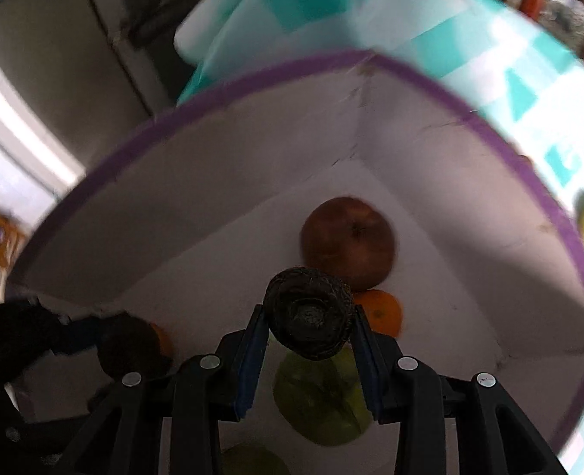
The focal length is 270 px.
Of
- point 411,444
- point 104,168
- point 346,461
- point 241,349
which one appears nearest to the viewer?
point 411,444

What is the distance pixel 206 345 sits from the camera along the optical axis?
0.183 m

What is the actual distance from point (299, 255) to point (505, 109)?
0.292 m

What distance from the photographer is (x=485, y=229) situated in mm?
145

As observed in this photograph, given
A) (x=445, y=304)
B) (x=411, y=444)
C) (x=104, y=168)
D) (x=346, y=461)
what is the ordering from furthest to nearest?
1. (x=445, y=304)
2. (x=346, y=461)
3. (x=104, y=168)
4. (x=411, y=444)

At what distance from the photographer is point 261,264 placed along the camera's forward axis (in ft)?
0.670

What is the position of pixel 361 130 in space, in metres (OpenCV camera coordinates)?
(0.057, -0.089, 0.202)

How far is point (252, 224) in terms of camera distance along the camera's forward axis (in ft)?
0.715

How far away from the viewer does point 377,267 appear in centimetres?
14.8

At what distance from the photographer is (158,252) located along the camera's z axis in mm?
197

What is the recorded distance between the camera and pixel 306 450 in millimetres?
148

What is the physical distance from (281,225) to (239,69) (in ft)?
0.406

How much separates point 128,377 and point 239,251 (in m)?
0.150

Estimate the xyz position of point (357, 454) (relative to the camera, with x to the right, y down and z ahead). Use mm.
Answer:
(45, 159, 143)

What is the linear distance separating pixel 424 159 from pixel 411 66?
0.223 feet

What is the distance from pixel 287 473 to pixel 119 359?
12.8 cm

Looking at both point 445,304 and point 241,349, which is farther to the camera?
point 445,304

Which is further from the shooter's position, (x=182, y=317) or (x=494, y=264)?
(x=182, y=317)

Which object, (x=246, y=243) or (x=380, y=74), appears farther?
(x=246, y=243)

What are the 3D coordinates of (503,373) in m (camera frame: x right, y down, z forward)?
(0.166, 0.107, 0.139)

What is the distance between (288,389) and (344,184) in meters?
0.168

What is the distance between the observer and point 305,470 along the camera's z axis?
0.462ft

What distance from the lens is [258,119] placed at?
0.504 ft
